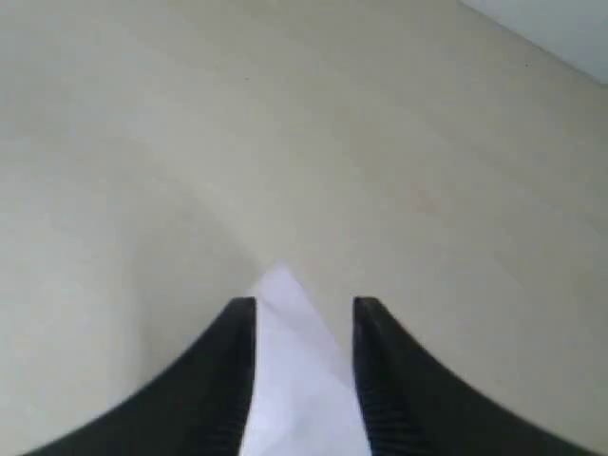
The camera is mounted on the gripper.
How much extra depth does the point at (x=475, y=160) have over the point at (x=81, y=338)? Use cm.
roughly 6.5 cm
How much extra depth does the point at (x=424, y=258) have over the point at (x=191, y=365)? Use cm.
roughly 12.2 cm
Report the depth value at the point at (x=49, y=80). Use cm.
roughly 21.0 cm
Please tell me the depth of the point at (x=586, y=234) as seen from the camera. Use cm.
roughly 22.6 cm
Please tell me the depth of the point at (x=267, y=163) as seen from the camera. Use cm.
roughly 21.2 cm
